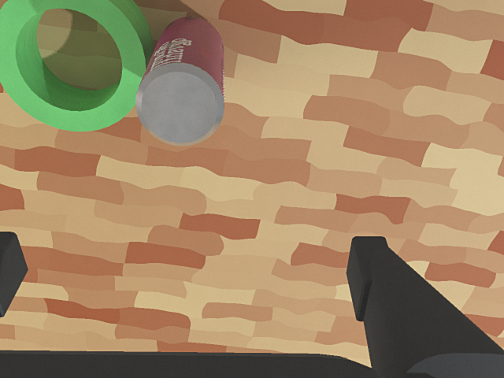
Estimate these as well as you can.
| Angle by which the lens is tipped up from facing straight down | 31 deg |
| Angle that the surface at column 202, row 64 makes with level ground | 90 deg |
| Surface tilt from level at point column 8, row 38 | 0 deg |
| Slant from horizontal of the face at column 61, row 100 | 90 deg |
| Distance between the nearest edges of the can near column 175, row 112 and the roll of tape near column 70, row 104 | 0.5 cm |
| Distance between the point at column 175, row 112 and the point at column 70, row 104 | 13.8 cm |
